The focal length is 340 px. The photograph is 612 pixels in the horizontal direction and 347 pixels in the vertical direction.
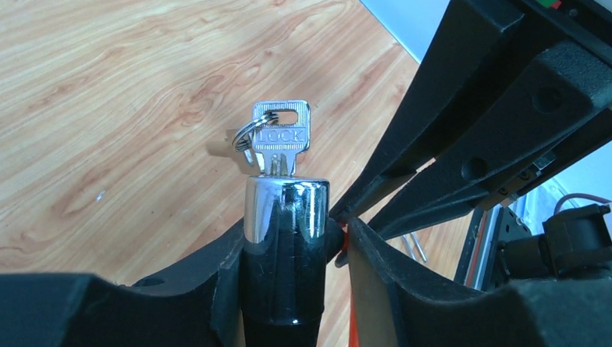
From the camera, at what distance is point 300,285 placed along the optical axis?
0.105m

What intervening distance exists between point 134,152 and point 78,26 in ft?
0.449

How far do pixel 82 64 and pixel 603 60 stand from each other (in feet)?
1.180

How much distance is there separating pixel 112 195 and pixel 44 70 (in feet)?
0.408

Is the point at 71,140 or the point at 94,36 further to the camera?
the point at 94,36

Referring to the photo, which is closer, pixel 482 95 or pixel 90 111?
pixel 482 95

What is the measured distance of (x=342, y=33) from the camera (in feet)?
1.728

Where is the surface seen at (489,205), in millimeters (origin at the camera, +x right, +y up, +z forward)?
(92, -16, 168)

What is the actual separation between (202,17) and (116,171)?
217 millimetres

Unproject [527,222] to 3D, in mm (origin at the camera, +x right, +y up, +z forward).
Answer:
(379, -84, 571)

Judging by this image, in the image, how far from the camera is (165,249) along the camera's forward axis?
10.84 inches

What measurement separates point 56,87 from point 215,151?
0.141 m

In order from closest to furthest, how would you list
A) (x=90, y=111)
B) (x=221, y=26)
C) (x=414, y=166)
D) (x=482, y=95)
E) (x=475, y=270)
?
(x=482, y=95) < (x=414, y=166) < (x=90, y=111) < (x=221, y=26) < (x=475, y=270)

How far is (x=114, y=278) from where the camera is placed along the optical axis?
250mm

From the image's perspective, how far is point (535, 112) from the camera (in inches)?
3.97

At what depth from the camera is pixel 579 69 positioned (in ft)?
0.303

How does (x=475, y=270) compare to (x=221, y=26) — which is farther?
(x=475, y=270)

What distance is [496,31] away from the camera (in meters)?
0.102

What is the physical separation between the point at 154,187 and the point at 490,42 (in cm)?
27.0

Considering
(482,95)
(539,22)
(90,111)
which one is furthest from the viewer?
(90,111)

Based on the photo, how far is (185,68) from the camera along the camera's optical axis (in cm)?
35.6

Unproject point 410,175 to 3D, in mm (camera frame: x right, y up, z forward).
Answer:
(47, -1, 151)

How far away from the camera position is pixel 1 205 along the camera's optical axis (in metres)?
0.234
